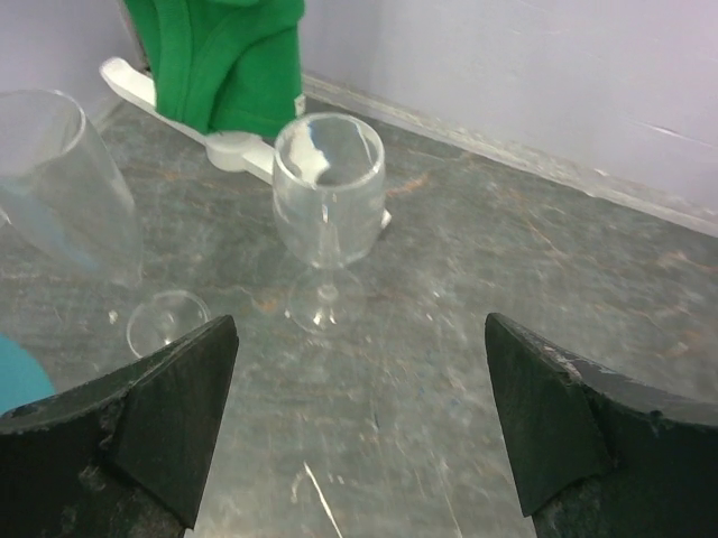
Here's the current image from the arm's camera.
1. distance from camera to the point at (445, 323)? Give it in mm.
approximately 383mm
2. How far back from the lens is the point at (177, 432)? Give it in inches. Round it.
approximately 4in
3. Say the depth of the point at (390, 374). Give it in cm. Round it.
approximately 35cm
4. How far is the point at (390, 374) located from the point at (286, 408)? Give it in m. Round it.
approximately 0.09m
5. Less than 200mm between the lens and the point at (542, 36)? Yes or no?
no
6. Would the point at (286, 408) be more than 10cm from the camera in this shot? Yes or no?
yes
